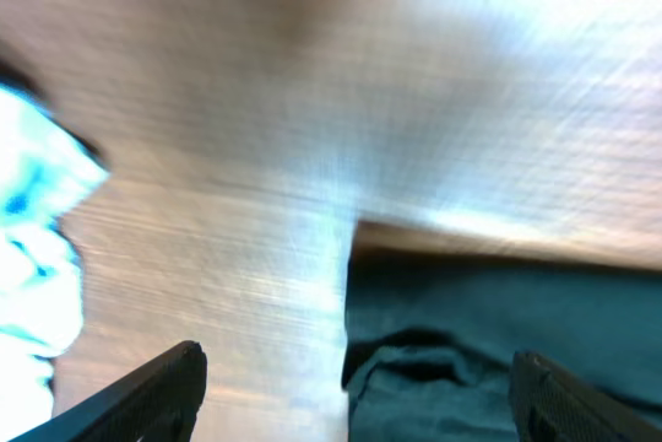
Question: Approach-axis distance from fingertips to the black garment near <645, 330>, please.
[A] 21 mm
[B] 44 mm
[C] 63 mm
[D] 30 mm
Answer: C

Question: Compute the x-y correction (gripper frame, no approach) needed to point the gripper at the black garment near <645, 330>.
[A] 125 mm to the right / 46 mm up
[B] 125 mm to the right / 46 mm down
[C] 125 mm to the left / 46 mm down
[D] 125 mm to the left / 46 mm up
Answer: B

